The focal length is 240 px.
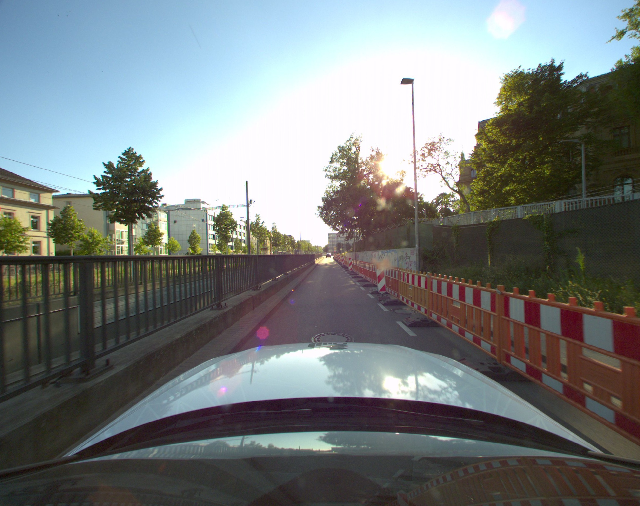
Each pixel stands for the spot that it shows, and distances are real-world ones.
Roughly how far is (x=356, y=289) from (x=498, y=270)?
5.24 m

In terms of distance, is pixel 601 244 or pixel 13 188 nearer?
pixel 601 244

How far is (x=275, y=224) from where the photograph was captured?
41109 mm

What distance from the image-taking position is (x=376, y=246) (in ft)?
101

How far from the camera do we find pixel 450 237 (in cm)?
1223

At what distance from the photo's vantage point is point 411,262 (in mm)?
13572

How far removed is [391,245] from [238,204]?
17607mm

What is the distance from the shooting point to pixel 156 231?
103ft

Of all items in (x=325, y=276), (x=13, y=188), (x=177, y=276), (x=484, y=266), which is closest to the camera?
(x=177, y=276)

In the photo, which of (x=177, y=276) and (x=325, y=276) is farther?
(x=325, y=276)

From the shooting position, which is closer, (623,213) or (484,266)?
(623,213)

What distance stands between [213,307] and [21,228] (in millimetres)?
40347

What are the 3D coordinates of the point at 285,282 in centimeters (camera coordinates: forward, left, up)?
(1059, 173, -135)

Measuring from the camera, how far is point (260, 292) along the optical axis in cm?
670

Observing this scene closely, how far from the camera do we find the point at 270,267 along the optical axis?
346 inches

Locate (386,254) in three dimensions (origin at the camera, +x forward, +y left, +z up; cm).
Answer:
(1948, -504, -23)

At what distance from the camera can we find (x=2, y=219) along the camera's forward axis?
2685cm

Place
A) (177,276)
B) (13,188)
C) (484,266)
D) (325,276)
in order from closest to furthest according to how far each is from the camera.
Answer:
(177,276)
(484,266)
(325,276)
(13,188)

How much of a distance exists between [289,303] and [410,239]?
44.6 ft

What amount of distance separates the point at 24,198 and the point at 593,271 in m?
55.7

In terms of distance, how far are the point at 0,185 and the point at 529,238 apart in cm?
5383

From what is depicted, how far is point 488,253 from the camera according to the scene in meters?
9.36

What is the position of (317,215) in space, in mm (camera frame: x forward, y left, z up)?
(47206, 1311, 7095)
